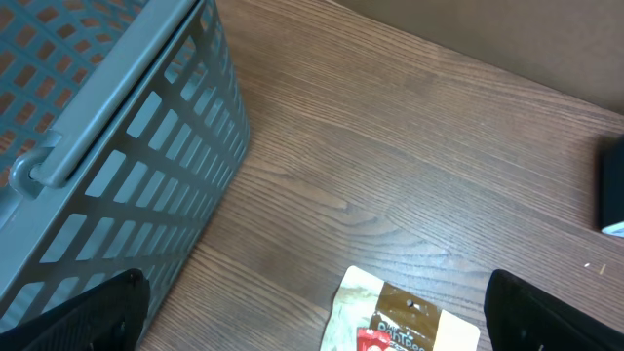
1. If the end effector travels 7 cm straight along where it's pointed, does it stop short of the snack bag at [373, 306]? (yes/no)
Yes.
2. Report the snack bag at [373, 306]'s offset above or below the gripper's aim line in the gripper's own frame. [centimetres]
21.1 cm down.
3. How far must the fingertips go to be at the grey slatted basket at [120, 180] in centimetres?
13.7 cm.
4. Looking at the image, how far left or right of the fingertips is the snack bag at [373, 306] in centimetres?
6.7 cm to the right.
